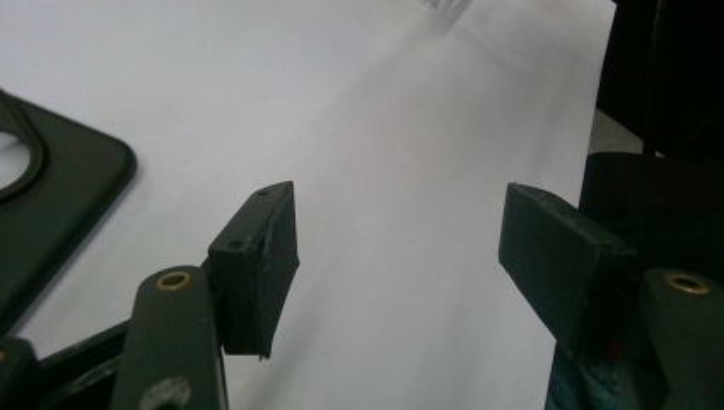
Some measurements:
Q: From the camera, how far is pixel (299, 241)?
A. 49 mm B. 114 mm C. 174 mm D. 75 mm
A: C. 174 mm
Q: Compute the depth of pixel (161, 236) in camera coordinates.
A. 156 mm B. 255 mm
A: A. 156 mm
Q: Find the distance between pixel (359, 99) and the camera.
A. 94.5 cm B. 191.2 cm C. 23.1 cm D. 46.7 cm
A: C. 23.1 cm
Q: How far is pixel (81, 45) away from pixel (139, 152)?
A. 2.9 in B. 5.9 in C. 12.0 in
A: A. 2.9 in
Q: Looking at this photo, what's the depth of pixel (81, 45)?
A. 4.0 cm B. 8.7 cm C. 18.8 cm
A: C. 18.8 cm
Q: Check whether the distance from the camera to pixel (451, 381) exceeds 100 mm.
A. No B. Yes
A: B. Yes
